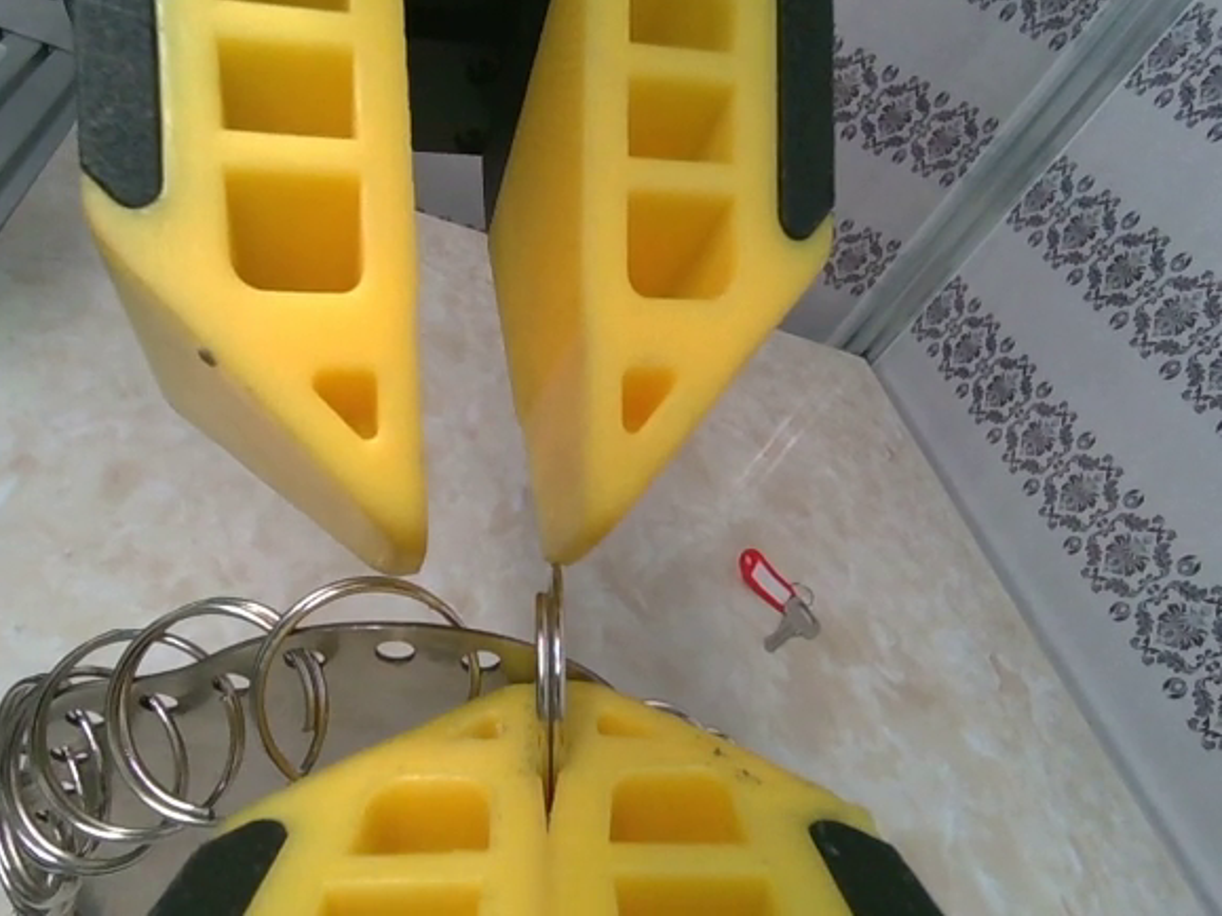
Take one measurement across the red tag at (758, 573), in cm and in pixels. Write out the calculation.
Real size ~ 4.1 cm
Edges: (740, 555), (786, 601)
Apparent size = sqrt((786 - 740)**2 + (601 - 555)**2) = 65 px
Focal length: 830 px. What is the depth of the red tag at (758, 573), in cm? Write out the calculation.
Depth = focal length * real size / apparent size = 830 * 4.1 / 65 = 52.4 cm
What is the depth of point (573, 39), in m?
0.081
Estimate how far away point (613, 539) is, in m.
0.481
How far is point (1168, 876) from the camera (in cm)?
47.4
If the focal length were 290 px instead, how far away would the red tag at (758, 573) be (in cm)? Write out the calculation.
Depth = focal length * real size / apparent size = 290 * 4.1 / 65 = 18.3 cm
